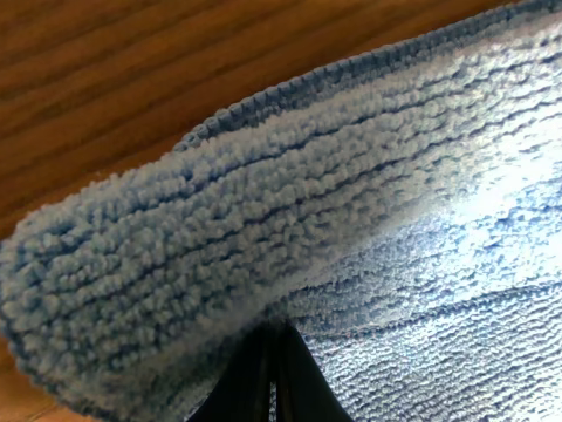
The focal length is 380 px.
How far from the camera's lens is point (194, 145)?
0.074 meters

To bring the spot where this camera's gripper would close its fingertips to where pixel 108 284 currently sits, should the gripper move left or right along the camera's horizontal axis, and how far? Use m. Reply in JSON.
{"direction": "left", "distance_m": 0.028}

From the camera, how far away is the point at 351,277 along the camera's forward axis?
0.085 m

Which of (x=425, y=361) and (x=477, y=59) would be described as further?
(x=425, y=361)

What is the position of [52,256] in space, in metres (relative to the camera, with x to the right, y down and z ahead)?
(-0.041, 0.008, 0.066)

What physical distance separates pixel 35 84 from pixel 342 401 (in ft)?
0.333

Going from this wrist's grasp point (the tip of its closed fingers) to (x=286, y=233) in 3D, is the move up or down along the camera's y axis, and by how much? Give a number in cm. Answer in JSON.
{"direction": "up", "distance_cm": 2.9}

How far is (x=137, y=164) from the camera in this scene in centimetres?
8.2

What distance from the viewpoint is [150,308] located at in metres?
0.071

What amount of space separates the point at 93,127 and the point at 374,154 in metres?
0.059

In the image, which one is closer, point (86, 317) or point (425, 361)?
point (86, 317)

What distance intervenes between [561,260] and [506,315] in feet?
0.067

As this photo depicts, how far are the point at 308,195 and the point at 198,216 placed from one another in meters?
0.022

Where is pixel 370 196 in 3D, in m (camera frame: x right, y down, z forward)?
(0.018, -0.003, 0.078)

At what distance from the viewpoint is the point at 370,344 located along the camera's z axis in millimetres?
93

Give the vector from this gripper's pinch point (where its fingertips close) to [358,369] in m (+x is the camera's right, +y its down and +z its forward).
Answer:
(0.023, 0.006, 0.000)

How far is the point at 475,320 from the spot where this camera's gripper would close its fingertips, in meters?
0.054

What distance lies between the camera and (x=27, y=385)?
84 mm

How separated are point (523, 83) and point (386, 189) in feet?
0.123

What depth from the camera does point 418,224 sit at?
0.084 m

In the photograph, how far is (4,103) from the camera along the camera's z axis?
0.245 ft

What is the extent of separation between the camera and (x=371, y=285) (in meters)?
0.087

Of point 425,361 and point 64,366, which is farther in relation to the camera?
point 425,361

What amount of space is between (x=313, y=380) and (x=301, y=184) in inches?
1.40

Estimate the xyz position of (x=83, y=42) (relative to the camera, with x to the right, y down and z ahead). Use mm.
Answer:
(-41, -35, 76)
